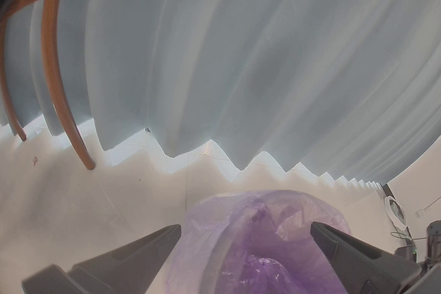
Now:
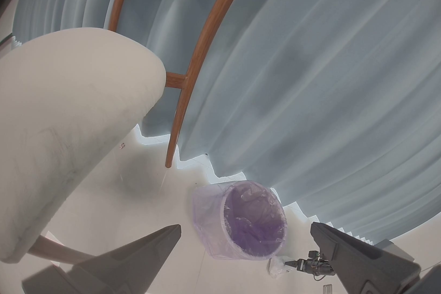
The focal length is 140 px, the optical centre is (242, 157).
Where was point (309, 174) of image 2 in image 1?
[312, 113]
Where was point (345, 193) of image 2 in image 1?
[359, 131]
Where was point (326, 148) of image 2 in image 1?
[337, 49]
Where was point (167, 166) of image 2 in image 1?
[89, 167]
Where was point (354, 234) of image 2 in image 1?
[365, 182]
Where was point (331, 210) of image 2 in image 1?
[345, 160]
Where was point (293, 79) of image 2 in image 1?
out of view
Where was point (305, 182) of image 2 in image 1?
[309, 127]
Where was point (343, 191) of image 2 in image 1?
[356, 130]
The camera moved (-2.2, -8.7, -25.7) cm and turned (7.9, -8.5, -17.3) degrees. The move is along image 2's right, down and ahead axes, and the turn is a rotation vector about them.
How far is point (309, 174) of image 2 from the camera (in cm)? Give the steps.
In image 1: (312, 113)
Lens distortion: too large to triangulate
Depth by eye ≈ 63.4 cm
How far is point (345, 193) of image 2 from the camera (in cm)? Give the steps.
In image 1: (359, 131)
Lens distortion: too large to triangulate
Depth by eye ≈ 64.6 cm
